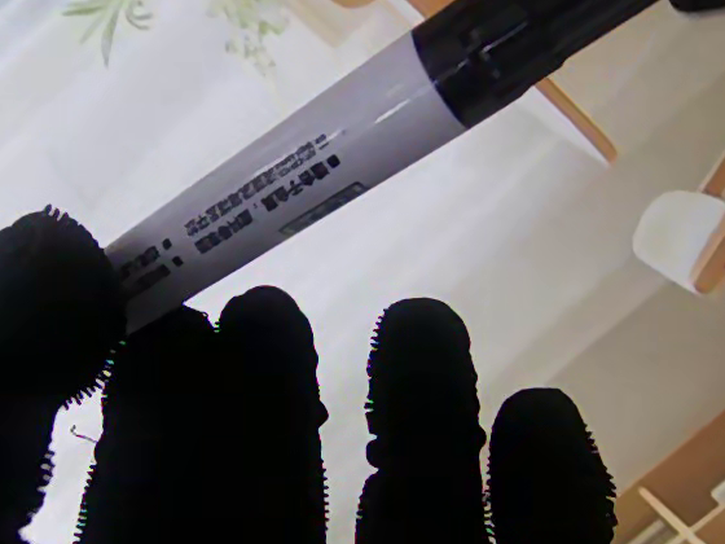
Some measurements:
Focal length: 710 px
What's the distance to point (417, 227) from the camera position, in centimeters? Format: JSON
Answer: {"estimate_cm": 41.3}
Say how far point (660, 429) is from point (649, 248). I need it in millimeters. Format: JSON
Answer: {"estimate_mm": 94}
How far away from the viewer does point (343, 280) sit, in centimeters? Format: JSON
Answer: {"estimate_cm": 41.2}
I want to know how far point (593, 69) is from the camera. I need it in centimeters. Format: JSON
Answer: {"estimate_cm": 42.0}
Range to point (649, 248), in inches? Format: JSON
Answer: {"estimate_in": 15.6}
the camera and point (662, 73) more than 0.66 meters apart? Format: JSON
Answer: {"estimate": false}
